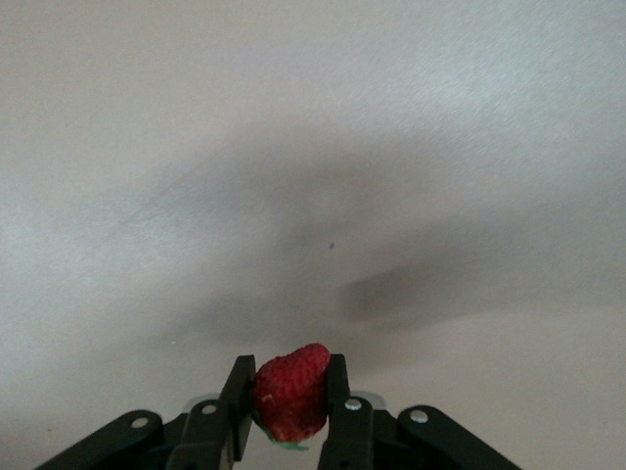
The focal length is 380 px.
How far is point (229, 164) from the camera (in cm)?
19.3
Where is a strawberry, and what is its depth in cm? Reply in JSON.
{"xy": [290, 401], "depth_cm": 12.7}
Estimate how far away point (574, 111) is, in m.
0.16
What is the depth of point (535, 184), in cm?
16.9
